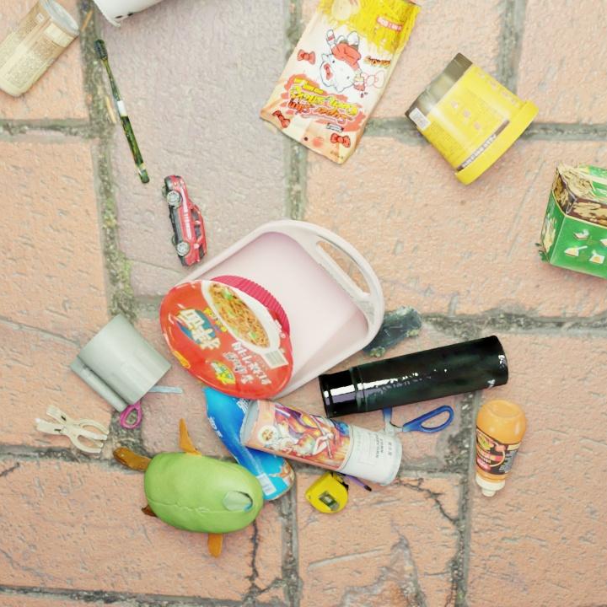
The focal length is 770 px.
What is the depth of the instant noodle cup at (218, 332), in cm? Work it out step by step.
Endpoints: (164, 339), (290, 339)
Real span ≈ 16.3 cm
Span in the image = 290 - 164 = 126 px
Distance = focal length * real span / span in the image = 770 * 16.3 / 126 = 99.6 cm
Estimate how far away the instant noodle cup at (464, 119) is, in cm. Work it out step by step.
Endpoints: (530, 101), (458, 179)
Real span ≈ 12.5 cm
Span in the image = sqrt((530 - 458)^2 + (179 - 101)^2) = 106 px
Distance = focal length * real span / span in the image = 770 * 12.5 / 106 = 90.8 cm
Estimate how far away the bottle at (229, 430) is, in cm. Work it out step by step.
Endpoints: (207, 386), (279, 497)
Real span ≈ 18.8 cm
Span in the image = sqrt((279 - 207)^2 + (497 - 386)^2) = 132 px
Distance = focal length * real span / span in the image = 770 * 18.8 / 132 = 109.7 cm
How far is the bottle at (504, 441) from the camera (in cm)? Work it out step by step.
Endpoints: (498, 399), (494, 494)
Real span ≈ 13.5 cm
Span in the image = sqrt((498 - 494)^2 + (494 - 399)^2) = 95 px
Distance = focal length * real span / span in the image = 770 * 13.5 / 95 = 109.4 cm
